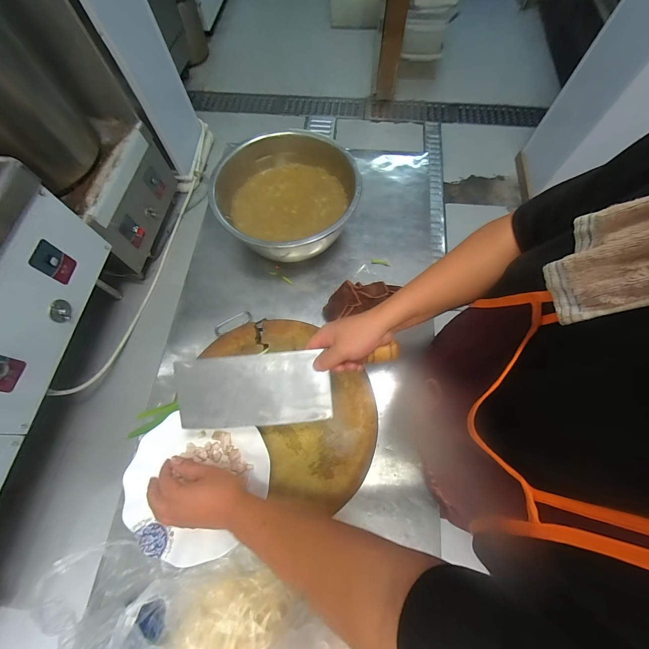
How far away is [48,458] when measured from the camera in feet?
4.408

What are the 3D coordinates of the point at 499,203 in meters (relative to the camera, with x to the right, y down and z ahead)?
(1.052, -0.725, 1.805)

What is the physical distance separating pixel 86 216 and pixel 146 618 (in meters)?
1.370

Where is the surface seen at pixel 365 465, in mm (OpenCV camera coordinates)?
(67, 234, 499)

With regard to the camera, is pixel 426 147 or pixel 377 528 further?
pixel 426 147

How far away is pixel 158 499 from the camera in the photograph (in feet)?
1.374

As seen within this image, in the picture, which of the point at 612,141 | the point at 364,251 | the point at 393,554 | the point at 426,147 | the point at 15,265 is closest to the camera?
the point at 393,554

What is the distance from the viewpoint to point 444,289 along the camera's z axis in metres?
0.387

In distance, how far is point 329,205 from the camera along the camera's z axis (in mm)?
720

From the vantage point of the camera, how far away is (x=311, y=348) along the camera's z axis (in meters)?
0.444

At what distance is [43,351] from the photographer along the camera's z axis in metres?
1.064

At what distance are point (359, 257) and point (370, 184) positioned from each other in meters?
0.228

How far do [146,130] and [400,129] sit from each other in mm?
1642

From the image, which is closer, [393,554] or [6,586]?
[393,554]

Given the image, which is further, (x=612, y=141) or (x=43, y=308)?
(x=612, y=141)

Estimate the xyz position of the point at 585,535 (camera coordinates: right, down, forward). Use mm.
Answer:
(157, 127, 181)

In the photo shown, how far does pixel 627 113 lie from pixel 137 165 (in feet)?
7.349

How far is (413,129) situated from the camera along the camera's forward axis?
2106 millimetres

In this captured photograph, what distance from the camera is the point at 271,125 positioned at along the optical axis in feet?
7.632

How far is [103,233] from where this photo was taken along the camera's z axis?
1292 millimetres

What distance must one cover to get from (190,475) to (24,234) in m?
1.090

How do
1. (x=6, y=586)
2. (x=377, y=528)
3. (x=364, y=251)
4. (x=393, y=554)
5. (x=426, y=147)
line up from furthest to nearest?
(x=426, y=147)
(x=6, y=586)
(x=364, y=251)
(x=377, y=528)
(x=393, y=554)

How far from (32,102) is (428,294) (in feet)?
5.511
